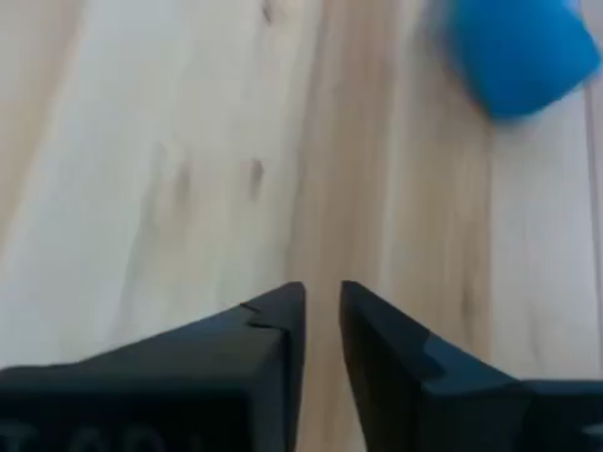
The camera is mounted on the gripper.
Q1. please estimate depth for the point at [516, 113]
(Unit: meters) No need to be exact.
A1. 0.17

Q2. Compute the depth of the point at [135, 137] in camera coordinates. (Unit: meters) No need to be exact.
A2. 0.15

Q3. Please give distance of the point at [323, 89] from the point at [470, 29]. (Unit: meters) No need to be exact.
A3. 0.07

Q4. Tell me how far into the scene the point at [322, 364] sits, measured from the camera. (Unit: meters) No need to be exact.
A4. 0.14

